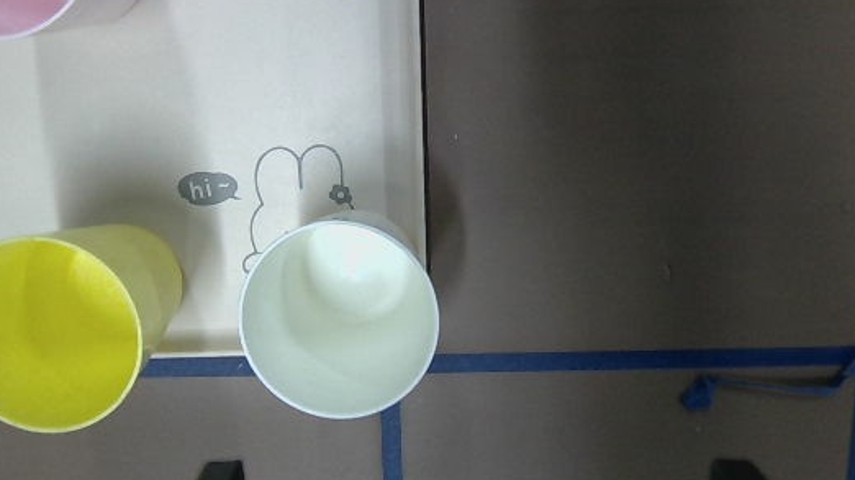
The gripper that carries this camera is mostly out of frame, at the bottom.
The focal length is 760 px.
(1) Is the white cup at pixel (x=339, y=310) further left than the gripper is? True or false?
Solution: True.
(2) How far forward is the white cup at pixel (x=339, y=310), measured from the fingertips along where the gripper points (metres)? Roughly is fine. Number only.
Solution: 0.20
